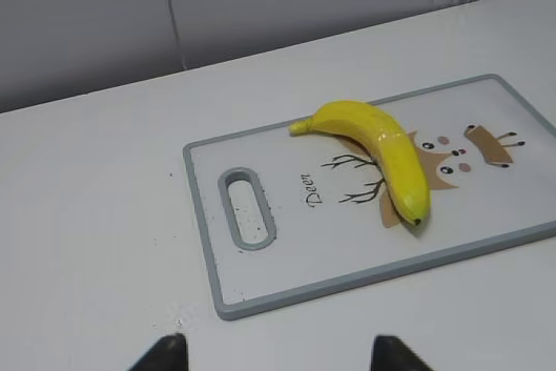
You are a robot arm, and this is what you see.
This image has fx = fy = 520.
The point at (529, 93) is 0.0 inches above the table.
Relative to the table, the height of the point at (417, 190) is 1.4 inches.
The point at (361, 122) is 1.4 inches above the table.
